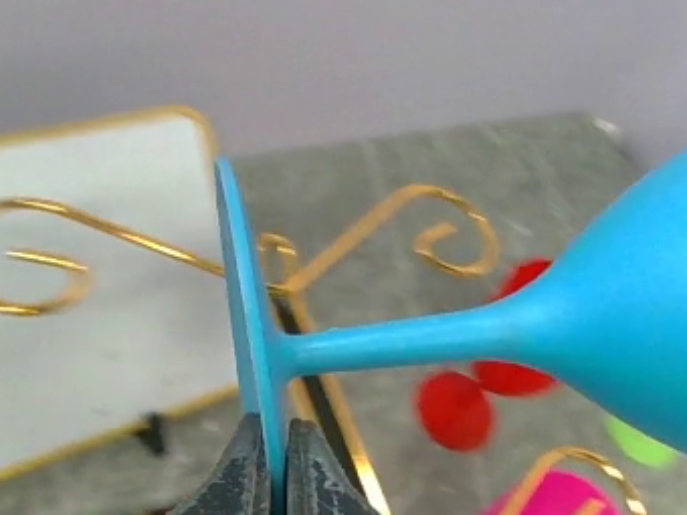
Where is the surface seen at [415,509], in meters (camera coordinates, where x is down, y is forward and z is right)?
(0.196, 0.602, 0.055)

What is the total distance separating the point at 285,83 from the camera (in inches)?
27.78

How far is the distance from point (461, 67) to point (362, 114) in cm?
10.7

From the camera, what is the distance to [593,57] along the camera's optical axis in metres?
0.898

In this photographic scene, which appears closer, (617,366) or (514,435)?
(617,366)

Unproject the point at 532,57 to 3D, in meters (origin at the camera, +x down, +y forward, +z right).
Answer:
(-0.202, 0.845, 0.191)

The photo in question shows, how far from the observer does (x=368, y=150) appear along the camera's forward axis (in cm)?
82.4

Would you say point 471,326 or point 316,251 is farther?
point 316,251

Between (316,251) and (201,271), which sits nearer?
(201,271)

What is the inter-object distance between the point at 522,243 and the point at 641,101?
299mm

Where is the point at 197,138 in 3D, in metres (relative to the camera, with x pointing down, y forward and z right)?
(-0.085, 0.576, -0.106)

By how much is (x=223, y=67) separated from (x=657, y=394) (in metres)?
0.563

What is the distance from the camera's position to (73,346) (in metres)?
0.519

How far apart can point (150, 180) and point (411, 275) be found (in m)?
0.282

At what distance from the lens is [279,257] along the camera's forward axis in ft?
2.304

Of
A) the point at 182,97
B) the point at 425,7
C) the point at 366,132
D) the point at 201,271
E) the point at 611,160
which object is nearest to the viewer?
the point at 201,271

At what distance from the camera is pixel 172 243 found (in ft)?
1.834

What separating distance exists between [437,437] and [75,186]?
0.344m

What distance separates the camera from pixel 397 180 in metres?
0.812

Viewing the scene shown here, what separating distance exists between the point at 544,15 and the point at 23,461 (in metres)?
0.613

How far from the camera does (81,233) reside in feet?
1.722

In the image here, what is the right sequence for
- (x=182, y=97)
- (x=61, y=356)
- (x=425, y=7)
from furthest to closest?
(x=425, y=7) → (x=182, y=97) → (x=61, y=356)

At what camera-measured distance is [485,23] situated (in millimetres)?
760
